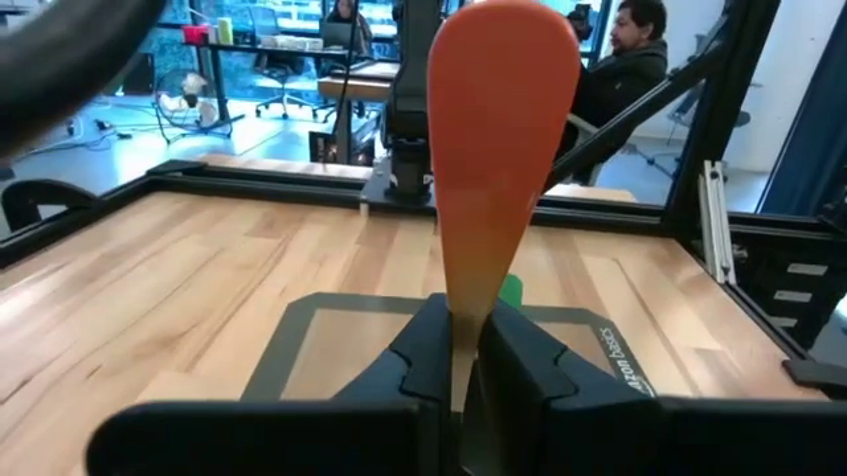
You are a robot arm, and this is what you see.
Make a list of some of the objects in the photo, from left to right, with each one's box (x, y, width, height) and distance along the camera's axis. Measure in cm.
1. black desk: [187, 44, 160, 82]; 415.8 cm
2. green object: [217, 17, 17, 28]; 414.9 cm
3. gray baking mat: [242, 294, 413, 107]; 37.2 cm
4. office chair: [249, 7, 69, 112]; 432.5 cm
5. black drawer cabinet: [736, 247, 111, 102]; 57.4 cm

